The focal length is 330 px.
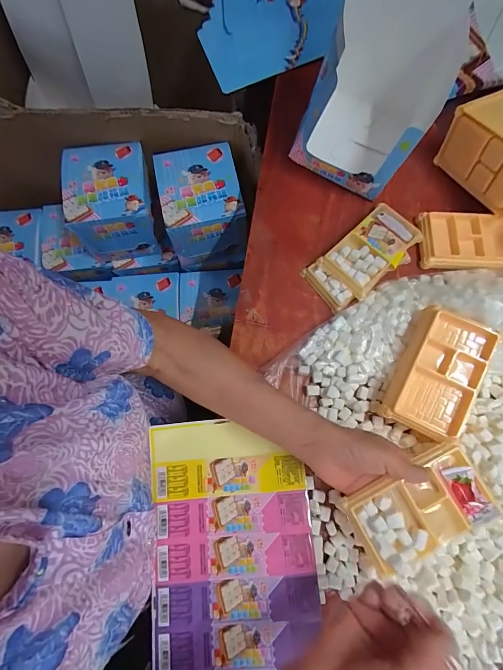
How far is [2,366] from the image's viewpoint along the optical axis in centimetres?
18.4

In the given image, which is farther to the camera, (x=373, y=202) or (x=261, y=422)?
(x=373, y=202)

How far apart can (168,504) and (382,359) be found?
11.82 inches

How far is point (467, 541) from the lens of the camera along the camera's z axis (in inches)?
13.34

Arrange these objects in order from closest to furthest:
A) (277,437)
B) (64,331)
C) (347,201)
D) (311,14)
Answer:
(64,331)
(277,437)
(347,201)
(311,14)

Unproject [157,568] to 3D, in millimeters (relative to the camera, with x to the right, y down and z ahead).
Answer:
(-100, 250, 349)

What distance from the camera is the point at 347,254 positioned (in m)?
0.433

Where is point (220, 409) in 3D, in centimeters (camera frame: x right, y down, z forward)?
(-3.3, 8.0, 35.1)

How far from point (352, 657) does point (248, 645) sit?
13.6 centimetres

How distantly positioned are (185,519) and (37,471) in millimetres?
197

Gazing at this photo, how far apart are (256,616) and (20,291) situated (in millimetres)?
375

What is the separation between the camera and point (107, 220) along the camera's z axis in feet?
1.942

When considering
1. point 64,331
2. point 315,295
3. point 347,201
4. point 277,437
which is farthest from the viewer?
point 347,201

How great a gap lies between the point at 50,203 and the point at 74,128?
0.684 ft

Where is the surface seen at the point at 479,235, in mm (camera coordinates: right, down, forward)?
(316, -138, 453)

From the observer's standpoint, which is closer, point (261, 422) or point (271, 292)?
point (261, 422)

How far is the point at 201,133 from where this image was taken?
60.8 cm

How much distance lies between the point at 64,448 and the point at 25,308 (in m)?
0.100

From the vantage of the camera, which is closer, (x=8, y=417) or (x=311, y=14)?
(x=8, y=417)

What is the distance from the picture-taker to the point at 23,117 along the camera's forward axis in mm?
560

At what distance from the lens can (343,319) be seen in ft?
1.349

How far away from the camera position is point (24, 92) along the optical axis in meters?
0.769

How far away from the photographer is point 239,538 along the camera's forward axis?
356mm
